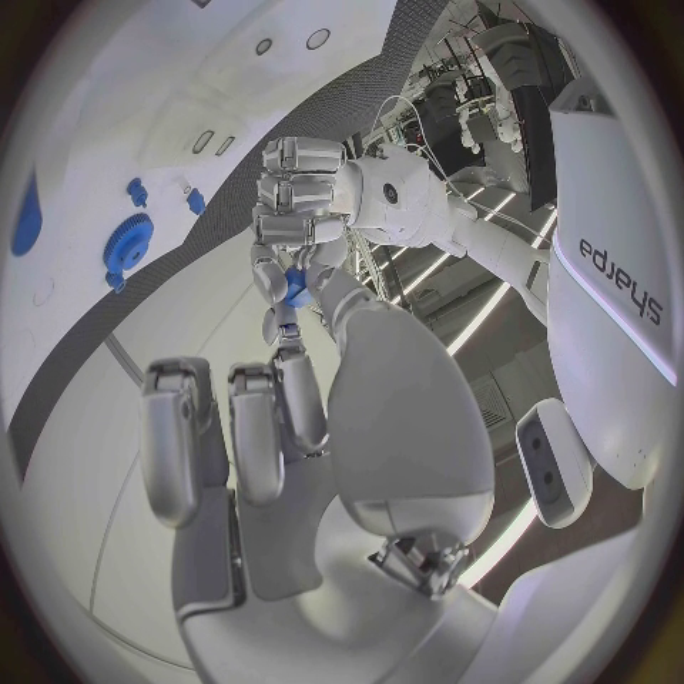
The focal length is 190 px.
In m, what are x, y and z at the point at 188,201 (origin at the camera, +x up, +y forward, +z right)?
(0.144, 0.177, -0.189)

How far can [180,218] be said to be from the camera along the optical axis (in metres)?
0.197

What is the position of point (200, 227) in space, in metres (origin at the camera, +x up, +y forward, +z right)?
(0.175, 0.286, -0.259)

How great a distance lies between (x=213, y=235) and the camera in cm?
38.3

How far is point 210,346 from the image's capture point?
1.040m

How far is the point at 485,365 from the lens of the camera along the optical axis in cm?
222.8

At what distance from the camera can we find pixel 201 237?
330 millimetres

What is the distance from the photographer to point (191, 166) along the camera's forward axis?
0.426 feet

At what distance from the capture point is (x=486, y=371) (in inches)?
86.51

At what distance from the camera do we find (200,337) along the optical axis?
38.37 inches

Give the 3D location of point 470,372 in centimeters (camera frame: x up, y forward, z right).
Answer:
(-35.0, 231.3, 191.1)

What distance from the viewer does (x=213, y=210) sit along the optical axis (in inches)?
10.81

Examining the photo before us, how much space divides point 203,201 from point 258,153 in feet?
0.374
